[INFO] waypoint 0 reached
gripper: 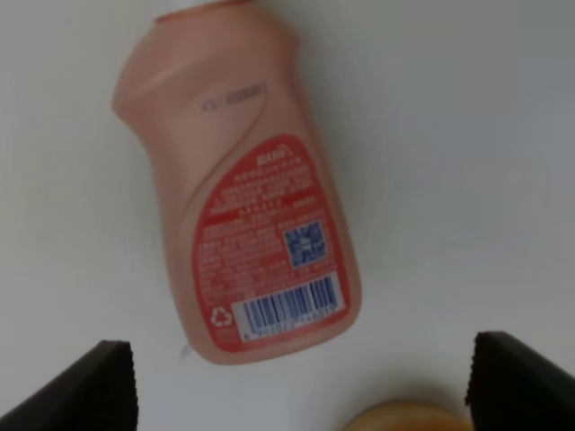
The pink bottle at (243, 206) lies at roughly 13.8 centimeters from the camera.
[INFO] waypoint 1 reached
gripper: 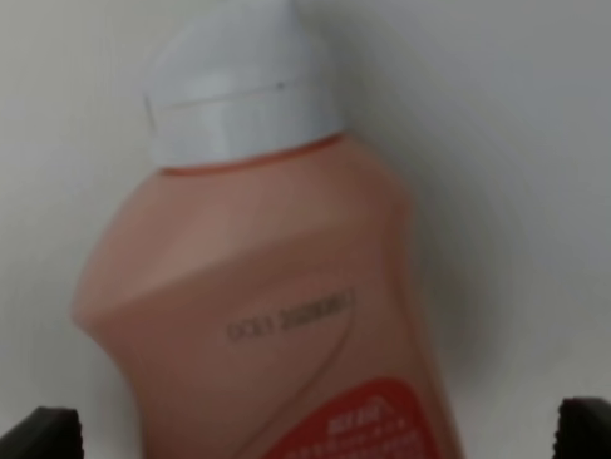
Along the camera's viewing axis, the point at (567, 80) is 13.9 centimeters out.
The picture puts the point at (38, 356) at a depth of 13.6 centimeters.
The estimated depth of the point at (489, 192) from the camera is 14.1 centimeters.
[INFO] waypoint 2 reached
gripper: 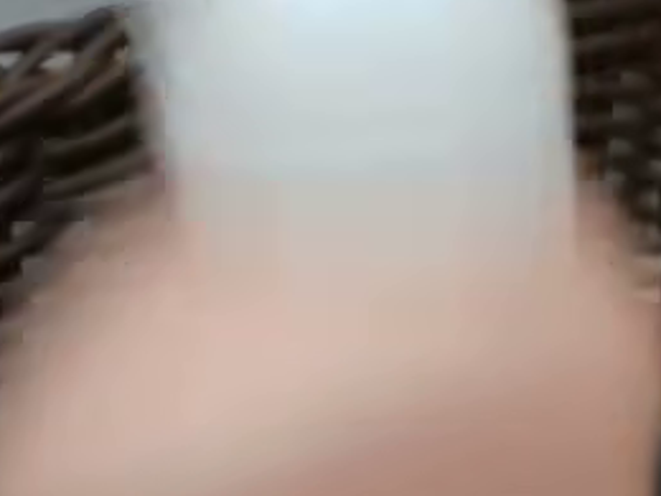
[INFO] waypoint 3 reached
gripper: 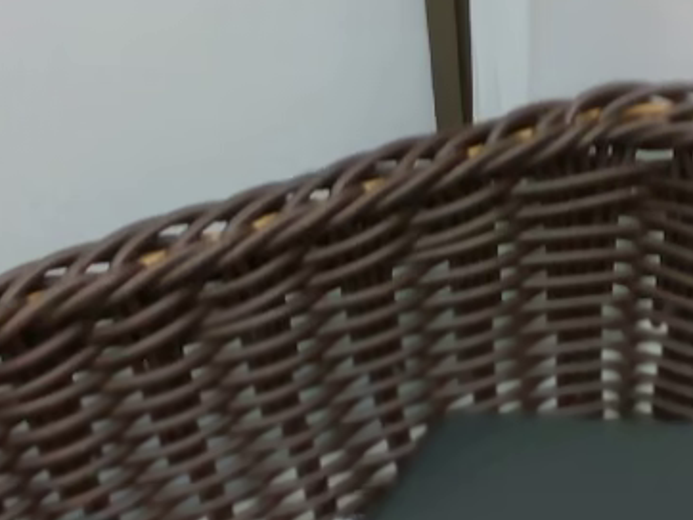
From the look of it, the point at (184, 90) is 31.3 centimeters from the camera.
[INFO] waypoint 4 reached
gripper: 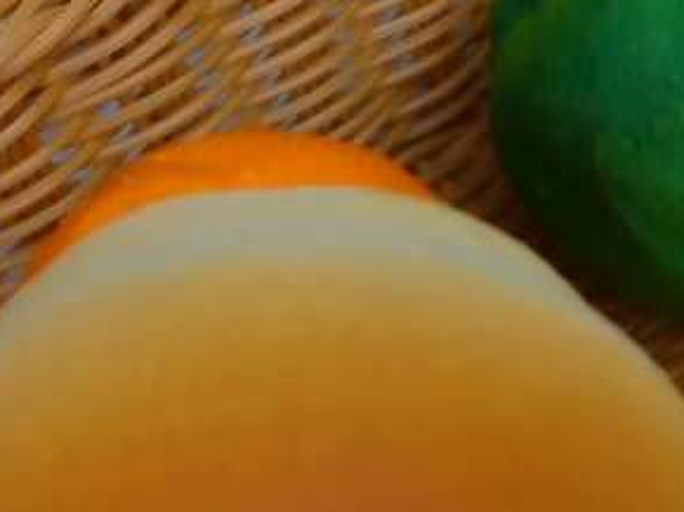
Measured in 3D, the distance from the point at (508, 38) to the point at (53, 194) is 7.0 centimeters.
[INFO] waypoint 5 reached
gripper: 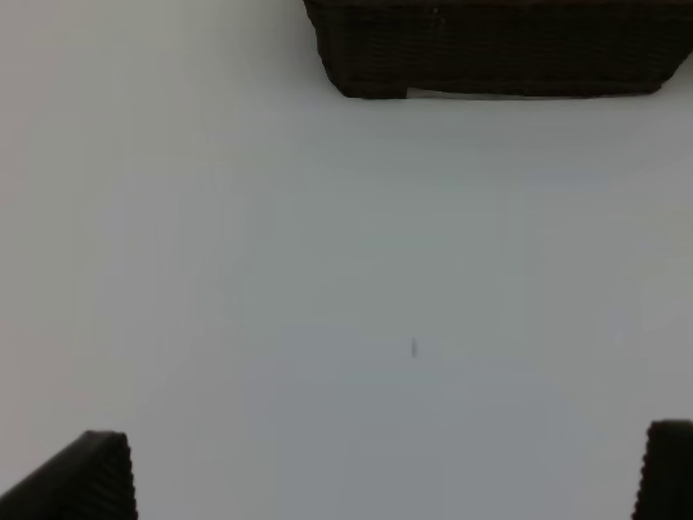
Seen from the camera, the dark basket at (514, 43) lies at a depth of 48.4 centimeters.
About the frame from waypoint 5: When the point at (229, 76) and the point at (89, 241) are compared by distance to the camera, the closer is the point at (89, 241).
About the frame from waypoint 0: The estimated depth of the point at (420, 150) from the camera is 18.6 centimeters.
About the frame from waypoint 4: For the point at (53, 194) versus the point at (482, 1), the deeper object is the point at (482, 1).
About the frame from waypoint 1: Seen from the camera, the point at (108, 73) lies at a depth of 12.7 centimeters.
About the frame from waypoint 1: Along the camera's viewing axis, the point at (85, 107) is 12.8 centimeters out.
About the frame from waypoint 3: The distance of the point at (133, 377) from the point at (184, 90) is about 9.5 centimeters.
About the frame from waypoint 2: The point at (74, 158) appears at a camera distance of 23.1 centimeters.
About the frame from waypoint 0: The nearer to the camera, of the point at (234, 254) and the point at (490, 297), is the point at (234, 254).
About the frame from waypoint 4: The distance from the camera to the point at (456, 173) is 24.1 centimeters.
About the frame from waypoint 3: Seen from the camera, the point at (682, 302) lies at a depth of 26.6 centimeters.
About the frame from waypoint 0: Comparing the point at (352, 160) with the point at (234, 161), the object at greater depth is the point at (352, 160).
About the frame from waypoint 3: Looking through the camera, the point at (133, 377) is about 24.7 centimeters away.
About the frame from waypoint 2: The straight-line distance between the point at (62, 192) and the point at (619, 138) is 9.4 centimeters.
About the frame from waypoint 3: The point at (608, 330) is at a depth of 27.8 centimeters.
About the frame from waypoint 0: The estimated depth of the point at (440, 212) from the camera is 19.2 centimeters.
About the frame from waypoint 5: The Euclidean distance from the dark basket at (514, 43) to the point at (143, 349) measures 28.6 centimeters.
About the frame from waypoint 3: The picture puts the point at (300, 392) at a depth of 26.5 centimeters.
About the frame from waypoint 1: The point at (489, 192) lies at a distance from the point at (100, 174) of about 7.0 centimeters.
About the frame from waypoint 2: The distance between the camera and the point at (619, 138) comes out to 26.0 centimeters.
